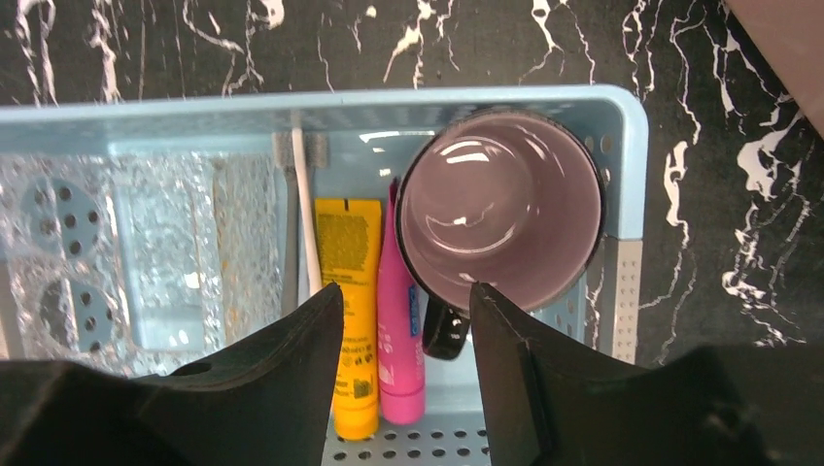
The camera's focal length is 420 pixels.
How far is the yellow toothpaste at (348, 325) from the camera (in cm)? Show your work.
Physical size ≈ 14.8 cm
Edge pixels: (348, 200), (348, 439)
Size in pixels = 439 − 200 = 239 px
Depth = focal length × physical size ÷ size in pixels = 420 × 14.8 ÷ 239 = 26.0 cm
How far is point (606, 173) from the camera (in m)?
0.187
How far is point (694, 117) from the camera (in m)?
0.255
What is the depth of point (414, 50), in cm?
24.6
